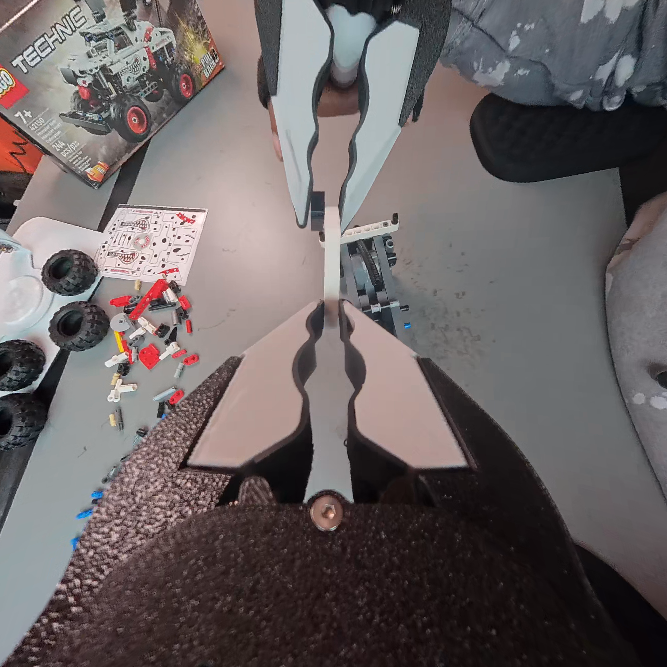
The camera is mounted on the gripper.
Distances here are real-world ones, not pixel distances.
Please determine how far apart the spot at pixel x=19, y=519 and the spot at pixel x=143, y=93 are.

50.7 cm

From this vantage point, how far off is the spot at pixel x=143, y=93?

36.3 cm

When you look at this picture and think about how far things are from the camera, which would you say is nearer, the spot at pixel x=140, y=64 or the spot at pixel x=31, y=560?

The spot at pixel x=31, y=560

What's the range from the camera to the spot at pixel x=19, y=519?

27.8 cm

